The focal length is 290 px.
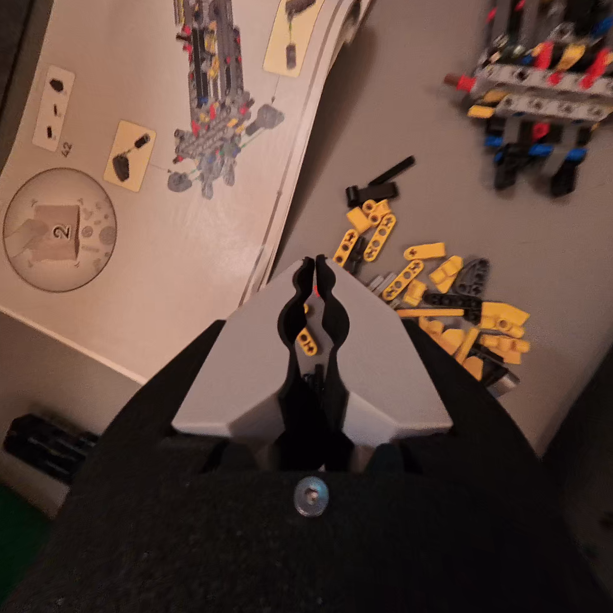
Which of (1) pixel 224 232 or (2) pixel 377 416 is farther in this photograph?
(1) pixel 224 232

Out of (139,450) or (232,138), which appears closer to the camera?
(139,450)

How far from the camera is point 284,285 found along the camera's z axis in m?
0.115

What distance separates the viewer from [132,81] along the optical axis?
0.608 ft

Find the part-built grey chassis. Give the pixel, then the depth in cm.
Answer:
[553, 88], 14.0 cm

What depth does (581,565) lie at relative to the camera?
46 mm

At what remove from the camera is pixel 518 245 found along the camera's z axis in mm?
168

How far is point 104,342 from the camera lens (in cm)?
20.1

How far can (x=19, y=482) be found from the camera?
0.695 ft

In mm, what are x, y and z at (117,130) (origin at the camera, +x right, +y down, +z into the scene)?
(-125, -118, 192)

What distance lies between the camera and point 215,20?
0.166m

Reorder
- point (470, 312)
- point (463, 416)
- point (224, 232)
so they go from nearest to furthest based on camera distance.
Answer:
point (463, 416)
point (470, 312)
point (224, 232)

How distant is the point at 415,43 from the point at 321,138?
0.267ft

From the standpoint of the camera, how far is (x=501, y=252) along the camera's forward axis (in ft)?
0.557

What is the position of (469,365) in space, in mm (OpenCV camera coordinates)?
(96, 34, 168)

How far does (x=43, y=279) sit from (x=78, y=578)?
0.740 feet

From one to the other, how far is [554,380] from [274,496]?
194mm

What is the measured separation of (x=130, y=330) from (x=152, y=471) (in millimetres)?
165
